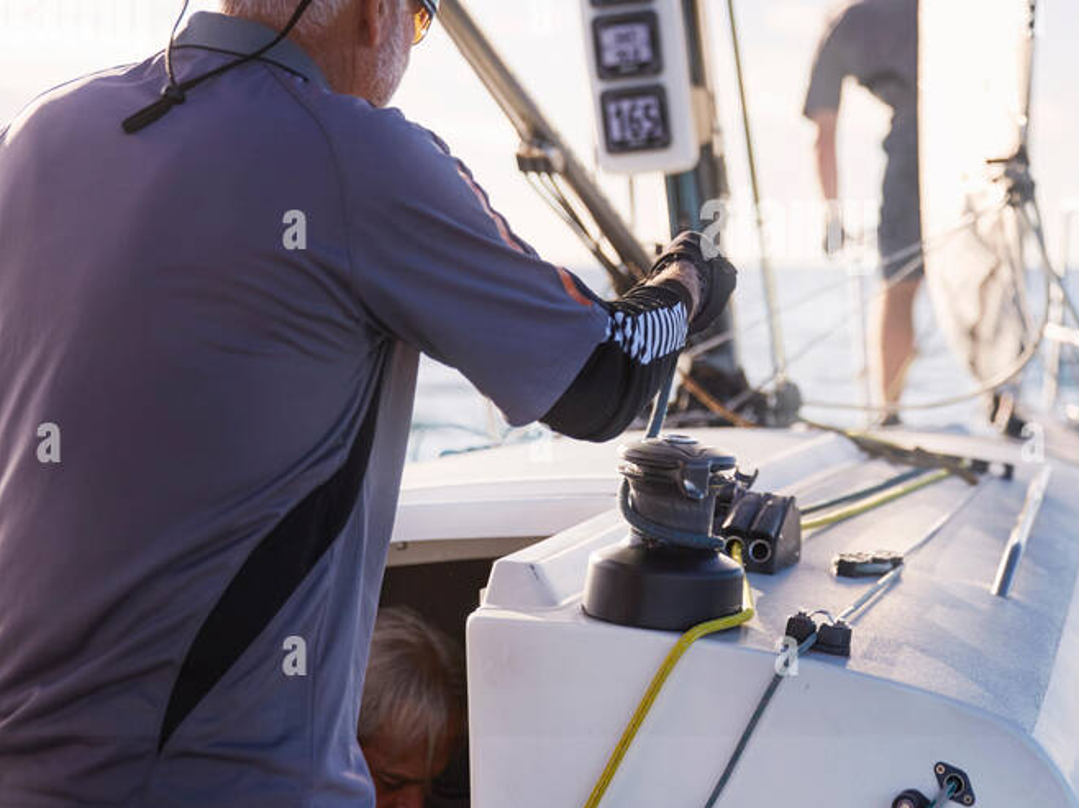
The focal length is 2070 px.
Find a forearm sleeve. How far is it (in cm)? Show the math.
Location: (623, 366)
Endpoints: (573, 436), (679, 289)
Apparent size = sqrt((679 - 573)**2 + (436 - 289)**2) = 181 px
Actual size ~ 19.6 cm
Distance from the camera = focal length * actual size / apparent size = 2070 * 19.6 / 181 = 224.2 cm
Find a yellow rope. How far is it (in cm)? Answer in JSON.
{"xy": [623, 753], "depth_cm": 244.0}
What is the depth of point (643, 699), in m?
2.44
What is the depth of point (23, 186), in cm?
212.6
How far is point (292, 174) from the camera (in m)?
2.07
